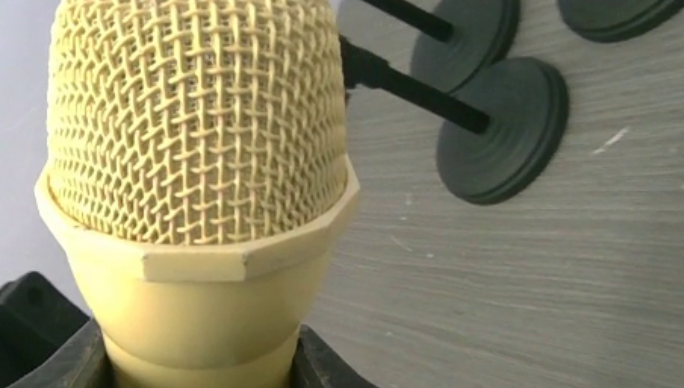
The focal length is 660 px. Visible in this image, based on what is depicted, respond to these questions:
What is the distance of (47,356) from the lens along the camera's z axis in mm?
202

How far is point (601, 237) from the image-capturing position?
1.394ft

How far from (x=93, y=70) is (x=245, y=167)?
25 mm

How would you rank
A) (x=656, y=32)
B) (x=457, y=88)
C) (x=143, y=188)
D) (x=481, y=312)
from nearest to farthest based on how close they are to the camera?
(x=143, y=188) < (x=656, y=32) < (x=481, y=312) < (x=457, y=88)

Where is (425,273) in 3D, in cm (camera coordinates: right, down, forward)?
(6.4, 6.4, 54.0)

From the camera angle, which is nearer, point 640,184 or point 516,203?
point 640,184

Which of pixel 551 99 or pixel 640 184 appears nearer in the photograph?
pixel 640 184

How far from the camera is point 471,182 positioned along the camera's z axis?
1.690 ft

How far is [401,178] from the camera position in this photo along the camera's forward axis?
2.011 ft

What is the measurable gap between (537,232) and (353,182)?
37.8 cm

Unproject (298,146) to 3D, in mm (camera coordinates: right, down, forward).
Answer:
(-7, -7, 96)

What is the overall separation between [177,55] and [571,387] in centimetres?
37.5

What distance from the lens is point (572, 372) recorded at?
1.334 ft

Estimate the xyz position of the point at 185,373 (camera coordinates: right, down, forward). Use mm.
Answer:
(-26, 30, 104)

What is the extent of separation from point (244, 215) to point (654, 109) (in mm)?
392

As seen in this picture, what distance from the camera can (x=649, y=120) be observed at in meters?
0.429

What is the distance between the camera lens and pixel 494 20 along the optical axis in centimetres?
55.5

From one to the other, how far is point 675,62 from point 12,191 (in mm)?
634

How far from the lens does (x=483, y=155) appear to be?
0.509 m

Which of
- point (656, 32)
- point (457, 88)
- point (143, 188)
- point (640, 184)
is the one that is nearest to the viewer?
point (143, 188)

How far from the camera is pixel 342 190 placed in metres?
0.106

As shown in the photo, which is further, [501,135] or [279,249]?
[501,135]

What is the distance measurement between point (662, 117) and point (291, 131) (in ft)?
1.243
